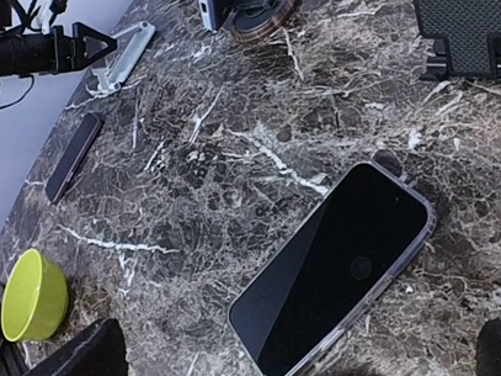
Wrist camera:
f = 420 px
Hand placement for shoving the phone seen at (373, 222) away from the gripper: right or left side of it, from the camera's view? left
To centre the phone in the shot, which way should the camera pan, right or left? right
